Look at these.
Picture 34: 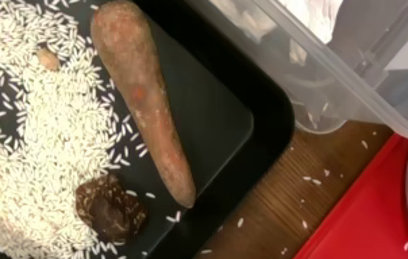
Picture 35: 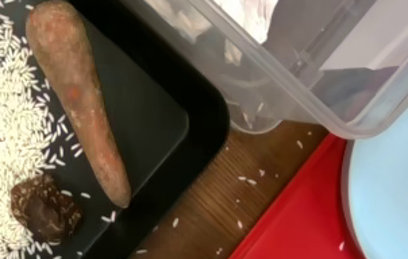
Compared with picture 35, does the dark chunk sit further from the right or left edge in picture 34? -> left
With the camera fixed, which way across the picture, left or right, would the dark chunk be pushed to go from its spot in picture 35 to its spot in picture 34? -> right
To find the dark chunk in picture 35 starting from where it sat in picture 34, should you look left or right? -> left
